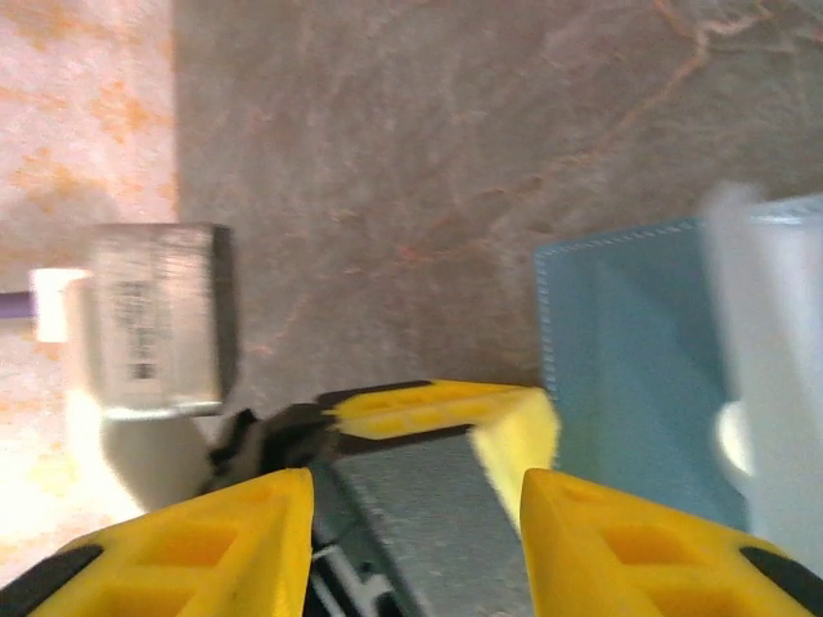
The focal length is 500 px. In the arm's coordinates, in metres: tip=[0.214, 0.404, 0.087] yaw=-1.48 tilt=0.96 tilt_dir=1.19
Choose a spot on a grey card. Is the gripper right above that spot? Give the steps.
Grey card: pixel (418, 553)
Where the gripper would land: (624, 419)
Error right in the picture ≈ -0.021 m
Error up in the picture ≈ -0.027 m
Picture right, in the arm's axes = (cos(yaw), sin(yaw)) = (cos(-1.48), sin(-1.48)) = (0.091, -0.996)
Picture up, in the arm's axes = (-sin(yaw), cos(yaw)) = (0.996, 0.091)
Move = error right × picture right + error up × picture up = -0.021 × (0.091, -0.996) + (-0.027) × (0.996, 0.091) = (-0.029, 0.018) m
Target = tip + move = (0.214, 0.404) + (-0.029, 0.018) = (0.185, 0.422) m
Distance to move = √((-0.029)² + 0.018²) = 0.034 m
Lined up (within 0.02 m)? 0.034 ≥ 0.02, so no
